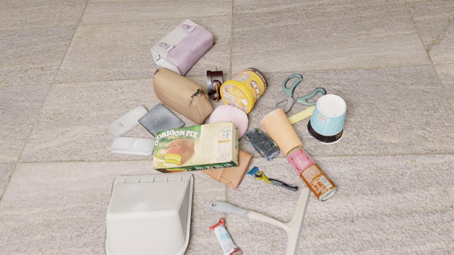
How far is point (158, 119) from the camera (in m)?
1.022
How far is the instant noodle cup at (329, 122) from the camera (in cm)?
92.4
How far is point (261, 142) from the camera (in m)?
0.929
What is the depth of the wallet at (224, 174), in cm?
91.1
